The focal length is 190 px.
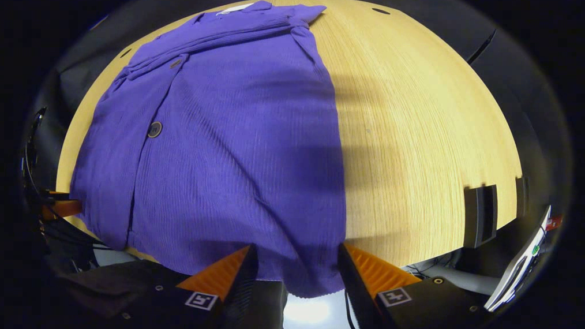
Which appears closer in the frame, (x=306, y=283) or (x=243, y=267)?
(x=243, y=267)

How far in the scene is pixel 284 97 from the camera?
160mm

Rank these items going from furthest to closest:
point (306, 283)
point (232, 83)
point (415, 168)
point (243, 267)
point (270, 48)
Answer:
1. point (270, 48)
2. point (232, 83)
3. point (415, 168)
4. point (306, 283)
5. point (243, 267)

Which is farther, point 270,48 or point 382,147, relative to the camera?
point 270,48

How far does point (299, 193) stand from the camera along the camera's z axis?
136 mm

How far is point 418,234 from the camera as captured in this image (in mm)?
126

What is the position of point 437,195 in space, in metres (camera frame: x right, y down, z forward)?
(0.138, 0.030, 0.134)

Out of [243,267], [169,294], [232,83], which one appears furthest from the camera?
[232,83]

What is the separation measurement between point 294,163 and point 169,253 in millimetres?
146

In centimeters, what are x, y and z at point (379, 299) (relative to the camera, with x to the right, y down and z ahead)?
(4.1, 6.9, 5.6)

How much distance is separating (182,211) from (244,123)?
0.100 meters

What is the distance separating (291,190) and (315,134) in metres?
0.056

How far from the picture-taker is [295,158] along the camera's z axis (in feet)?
0.472

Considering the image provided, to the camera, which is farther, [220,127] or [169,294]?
[220,127]

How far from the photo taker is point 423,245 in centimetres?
12.2

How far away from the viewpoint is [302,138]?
0.149 meters

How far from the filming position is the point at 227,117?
0.155 metres

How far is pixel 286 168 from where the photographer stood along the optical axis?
0.463ft

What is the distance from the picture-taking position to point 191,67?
0.182 metres

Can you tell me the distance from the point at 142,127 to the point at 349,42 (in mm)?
294

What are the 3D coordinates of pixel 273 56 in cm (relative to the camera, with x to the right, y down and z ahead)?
(-2.2, -14.5, 18.2)

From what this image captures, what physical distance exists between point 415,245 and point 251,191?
0.151 m

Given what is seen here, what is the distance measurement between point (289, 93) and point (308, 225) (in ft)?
0.432
